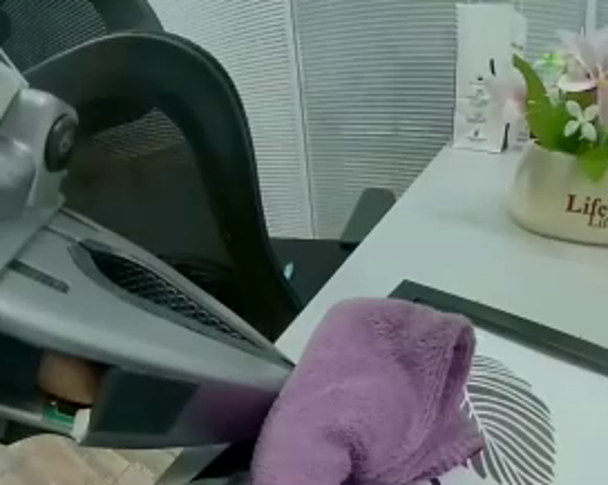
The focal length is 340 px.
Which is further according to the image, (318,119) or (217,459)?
(318,119)

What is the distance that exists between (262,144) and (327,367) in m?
1.673

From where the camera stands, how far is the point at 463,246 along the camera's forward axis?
0.275 m

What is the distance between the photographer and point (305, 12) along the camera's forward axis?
4.409 feet

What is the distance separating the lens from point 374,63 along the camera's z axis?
4.391ft

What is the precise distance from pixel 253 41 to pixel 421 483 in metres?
1.731

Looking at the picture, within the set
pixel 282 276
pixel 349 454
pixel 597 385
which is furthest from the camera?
pixel 282 276

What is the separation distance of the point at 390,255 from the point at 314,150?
55.73 inches

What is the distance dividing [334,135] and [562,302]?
144.5 centimetres

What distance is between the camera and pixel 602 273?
0.223 metres

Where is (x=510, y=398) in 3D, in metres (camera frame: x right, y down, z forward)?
(0.093, 0.065, 0.126)

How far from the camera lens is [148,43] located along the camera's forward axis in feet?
0.639

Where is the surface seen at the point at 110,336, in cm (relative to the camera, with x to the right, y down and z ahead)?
(-4.2, 1.9, 6.4)

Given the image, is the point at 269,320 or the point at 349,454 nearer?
the point at 349,454

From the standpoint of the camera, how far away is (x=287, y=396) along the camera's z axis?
0.335ft

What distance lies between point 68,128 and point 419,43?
4.745ft

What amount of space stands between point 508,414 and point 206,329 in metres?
0.128

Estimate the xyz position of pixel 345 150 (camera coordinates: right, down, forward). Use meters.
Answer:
(0.185, -0.417, 1.551)

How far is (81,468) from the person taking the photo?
80.6 centimetres

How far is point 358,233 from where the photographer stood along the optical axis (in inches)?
24.97

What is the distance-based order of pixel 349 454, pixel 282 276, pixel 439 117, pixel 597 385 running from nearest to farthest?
pixel 349 454
pixel 597 385
pixel 282 276
pixel 439 117

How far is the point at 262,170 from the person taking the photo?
174.8 cm
